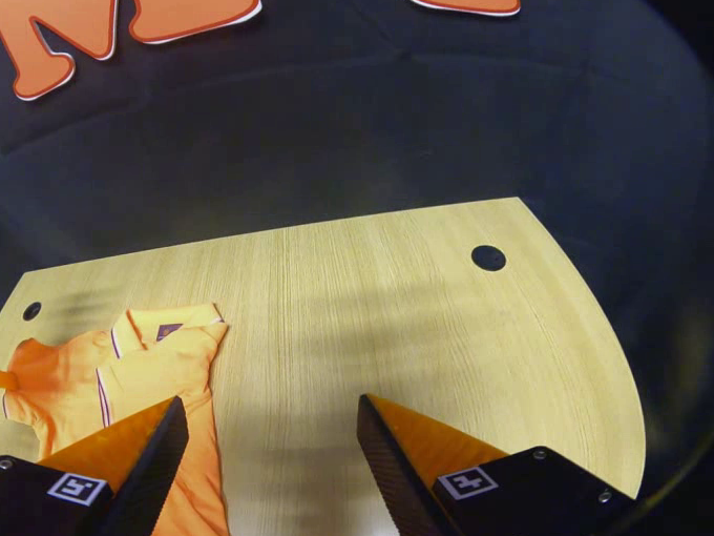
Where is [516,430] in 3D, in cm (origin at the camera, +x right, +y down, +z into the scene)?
(18.6, 18.9, 29.5)

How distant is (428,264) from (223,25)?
43.6 centimetres

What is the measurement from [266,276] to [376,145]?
270 millimetres

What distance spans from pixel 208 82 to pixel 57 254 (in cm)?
57.0

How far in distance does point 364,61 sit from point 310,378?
420 millimetres

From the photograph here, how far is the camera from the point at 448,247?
1.661 ft

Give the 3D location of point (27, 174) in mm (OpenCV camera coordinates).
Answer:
(-540, -188, 342)

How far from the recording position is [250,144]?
41.0 cm

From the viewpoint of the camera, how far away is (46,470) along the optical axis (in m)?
0.046

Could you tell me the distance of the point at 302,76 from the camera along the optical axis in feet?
1.093

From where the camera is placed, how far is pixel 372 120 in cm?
40.3

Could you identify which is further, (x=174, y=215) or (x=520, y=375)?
(x=174, y=215)

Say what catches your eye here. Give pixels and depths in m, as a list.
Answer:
- collar (161, 327): 0.411 m

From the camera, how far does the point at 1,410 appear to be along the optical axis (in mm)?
263

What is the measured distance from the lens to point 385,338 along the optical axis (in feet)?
1.304

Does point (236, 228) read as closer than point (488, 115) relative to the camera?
No

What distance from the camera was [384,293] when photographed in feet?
1.475

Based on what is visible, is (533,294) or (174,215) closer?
(533,294)
